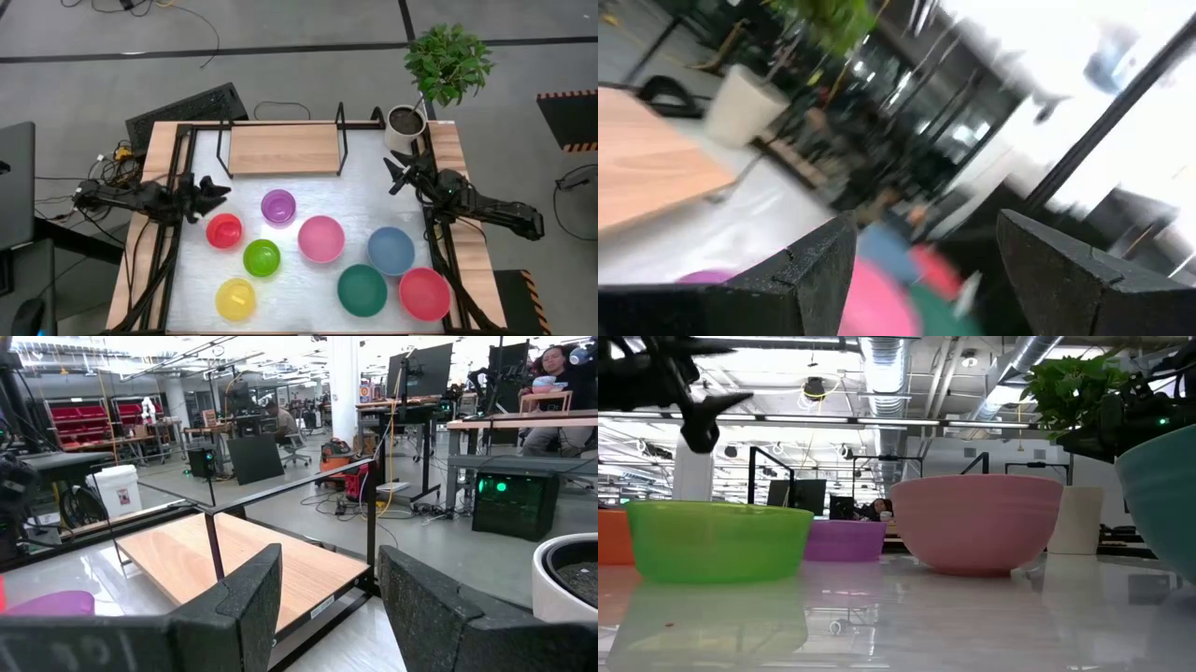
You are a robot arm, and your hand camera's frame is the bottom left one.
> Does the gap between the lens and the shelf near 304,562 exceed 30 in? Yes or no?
No.
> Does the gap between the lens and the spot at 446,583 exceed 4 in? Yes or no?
No.
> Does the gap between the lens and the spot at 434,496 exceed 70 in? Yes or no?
Yes.
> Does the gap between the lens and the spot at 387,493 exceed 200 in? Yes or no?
No.
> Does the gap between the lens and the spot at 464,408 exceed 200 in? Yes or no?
No.
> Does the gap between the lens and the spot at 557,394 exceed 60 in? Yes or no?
Yes.
